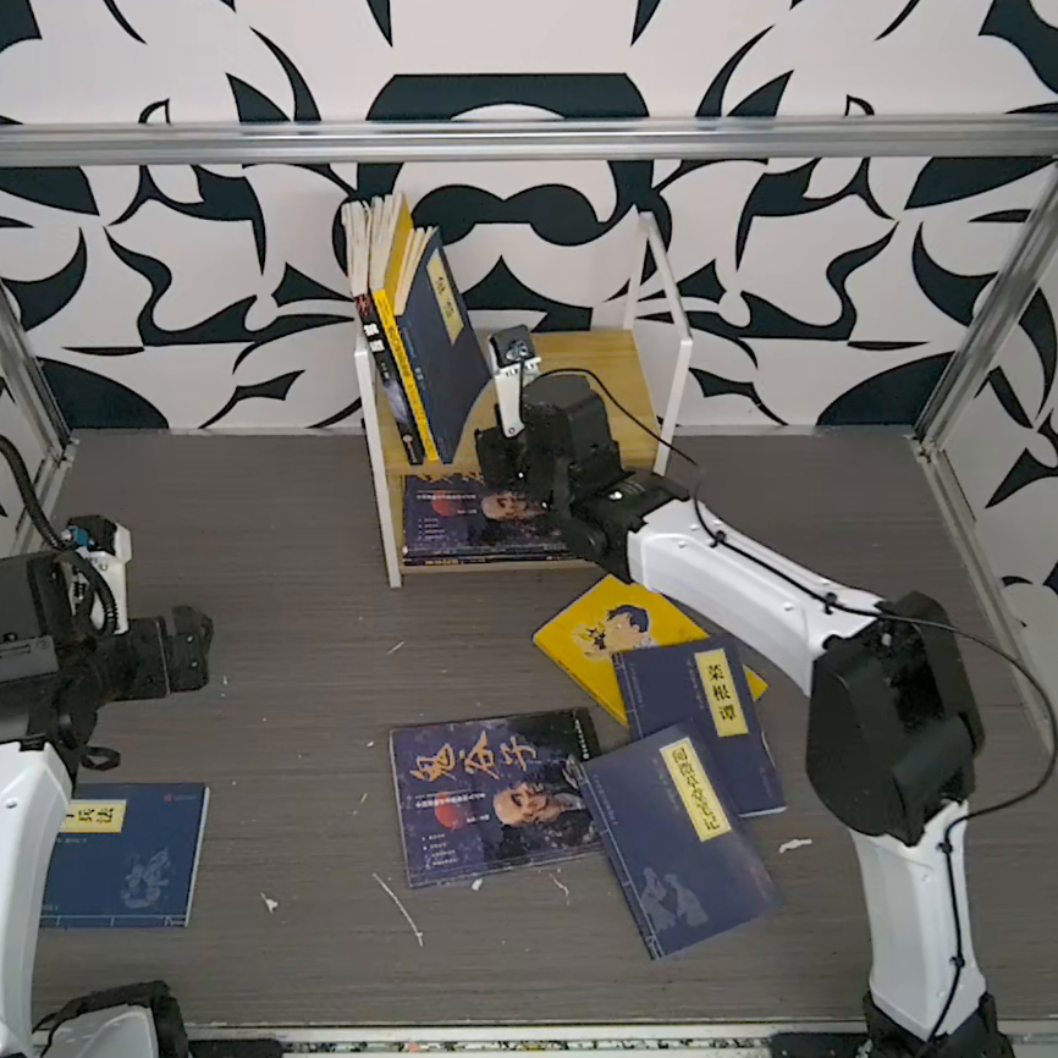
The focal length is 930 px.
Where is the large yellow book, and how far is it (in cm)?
(395, 244), 81.7 cm
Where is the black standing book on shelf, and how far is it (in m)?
(359, 259), 0.799 m
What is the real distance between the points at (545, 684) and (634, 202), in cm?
54.9
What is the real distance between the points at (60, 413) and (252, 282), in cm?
36.0
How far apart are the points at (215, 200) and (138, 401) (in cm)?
32.6
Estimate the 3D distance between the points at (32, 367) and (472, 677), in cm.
68.8
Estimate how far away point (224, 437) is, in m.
1.27
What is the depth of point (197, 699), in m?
0.74
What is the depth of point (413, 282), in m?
0.82
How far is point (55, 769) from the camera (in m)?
0.54
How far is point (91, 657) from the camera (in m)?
0.68
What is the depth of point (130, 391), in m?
1.23
